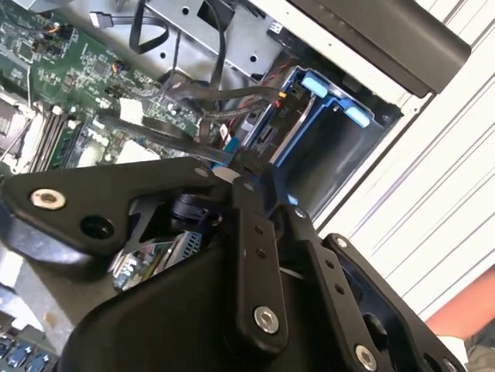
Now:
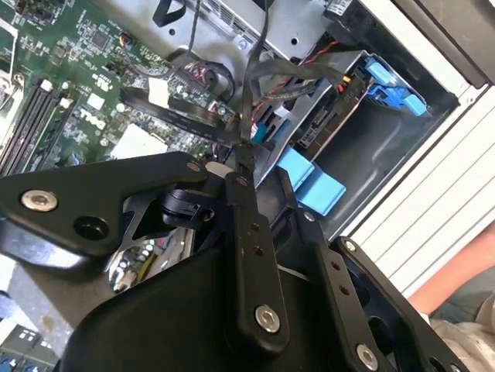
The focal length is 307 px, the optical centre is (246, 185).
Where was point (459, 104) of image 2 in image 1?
[402, 114]
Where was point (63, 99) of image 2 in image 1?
[70, 121]
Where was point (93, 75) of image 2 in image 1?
[97, 99]
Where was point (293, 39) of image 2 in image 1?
[252, 57]
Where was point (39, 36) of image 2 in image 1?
[53, 69]
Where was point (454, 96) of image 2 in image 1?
[395, 107]
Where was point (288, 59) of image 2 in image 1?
[249, 75]
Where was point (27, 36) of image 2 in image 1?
[43, 69]
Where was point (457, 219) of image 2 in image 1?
[480, 234]
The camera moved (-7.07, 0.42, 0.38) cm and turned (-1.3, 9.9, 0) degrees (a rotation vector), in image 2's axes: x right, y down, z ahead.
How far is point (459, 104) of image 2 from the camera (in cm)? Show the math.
Same point in image 1: (402, 114)
Lens distortion: small
With the camera's turn undone = (402, 114) rotated by (1.3, -9.9, 0) degrees = (341, 112)
Shift in x = 341 - 459 = -118 px
Pixels from centre = 341 - 246 = 95 px
Depth = (focal length * move right - pixels from centre * move ahead) / shift = (307 * (-7.07) - 95 * 0.38) / (-118) = (-2170.49 - 36.1) / (-118) = -2206.59 / (-118) = 18.7 cm
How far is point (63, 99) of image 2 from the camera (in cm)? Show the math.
Same point in image 1: (70, 121)
Lens distortion: small
With the camera's turn undone = (70, 121) rotated by (1.3, -9.9, 0) degrees = (-10, 105)
Shift in x = -10 - 63 = -73 px
Pixels from centre = -10 - 246 = -256 px
Depth = (focal length * move right - pixels from centre * move ahead) / shift = (307 * (-7.07) - (-256) * 0.38) / (-73) = (-2170.49 - (-97.28)) / (-73) = -2073.21 / (-73) = 28.4 cm
